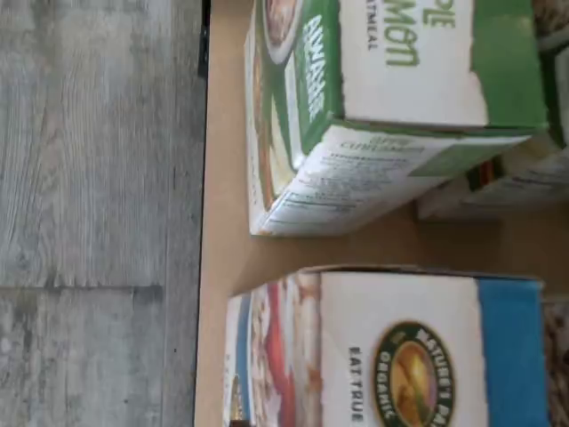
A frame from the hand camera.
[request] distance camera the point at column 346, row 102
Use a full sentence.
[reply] Along the camera's viewing axis, the point at column 346, row 102 is 14.3 cm out.
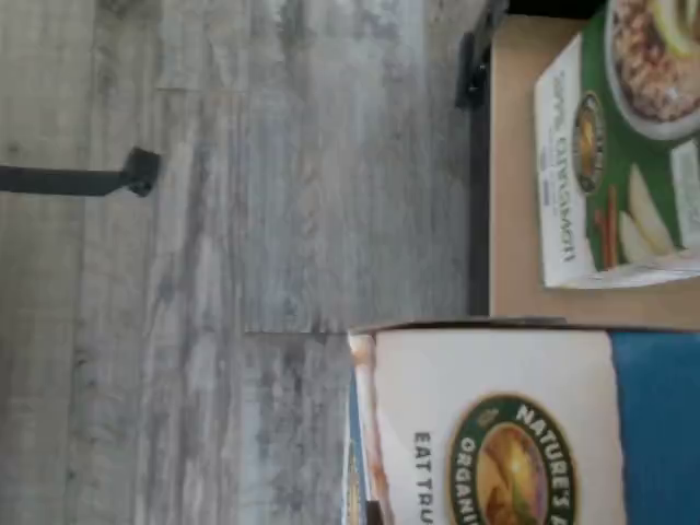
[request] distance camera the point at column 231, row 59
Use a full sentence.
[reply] Along the camera's viewing axis, the point at column 231, row 59 is 49.5 cm out.
